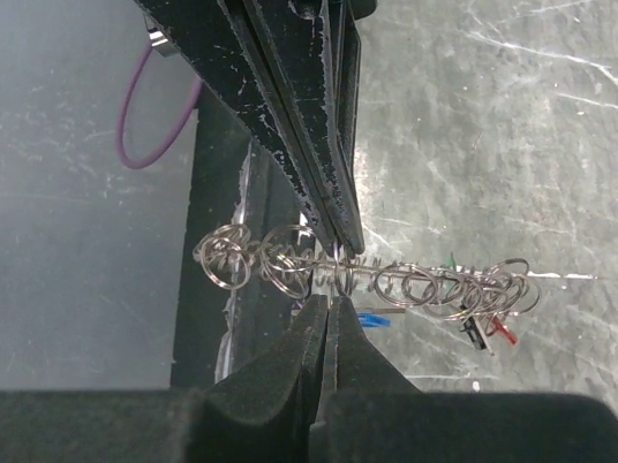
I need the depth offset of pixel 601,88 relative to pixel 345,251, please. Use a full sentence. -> Depth-wise, pixel 601,88 exceeds pixel 345,251 by 0.200 m.
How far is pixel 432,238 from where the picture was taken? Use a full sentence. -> In this image, the depth of pixel 432,238 is roughly 0.387 m.
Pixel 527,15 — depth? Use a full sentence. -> Pixel 527,15 sits 0.392 m from the camera.
